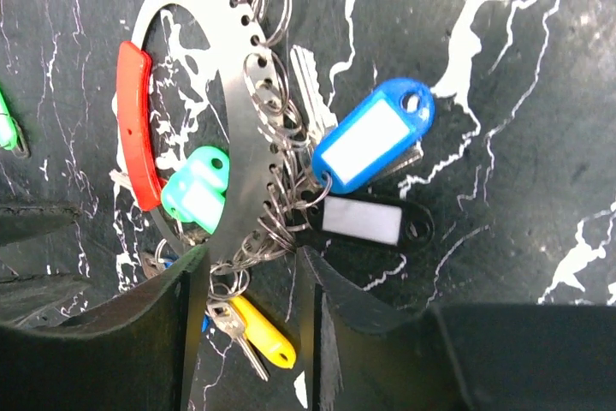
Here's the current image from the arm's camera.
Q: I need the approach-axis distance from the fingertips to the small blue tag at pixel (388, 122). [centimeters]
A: About 1.9 centimeters.
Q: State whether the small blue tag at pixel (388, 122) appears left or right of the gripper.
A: Right.
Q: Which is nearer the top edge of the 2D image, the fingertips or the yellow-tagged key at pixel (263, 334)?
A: The fingertips.
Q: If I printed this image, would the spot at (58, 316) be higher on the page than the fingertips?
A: No.
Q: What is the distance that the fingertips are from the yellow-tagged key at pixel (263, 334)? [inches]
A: About 2.4 inches.
